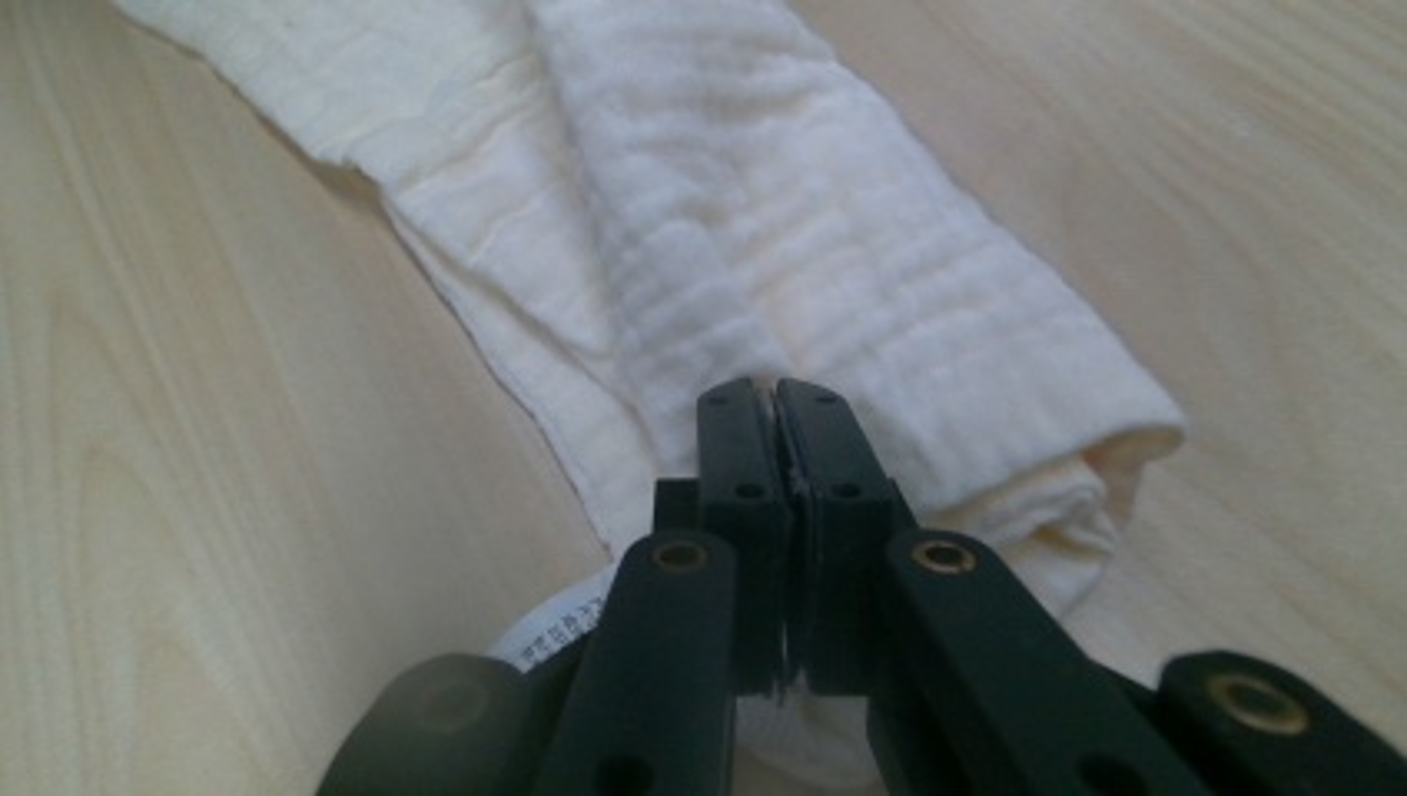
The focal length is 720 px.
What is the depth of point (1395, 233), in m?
0.12
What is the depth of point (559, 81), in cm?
14.3
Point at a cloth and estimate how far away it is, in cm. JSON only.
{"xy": [685, 223], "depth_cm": 11.8}
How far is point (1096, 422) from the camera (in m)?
0.09
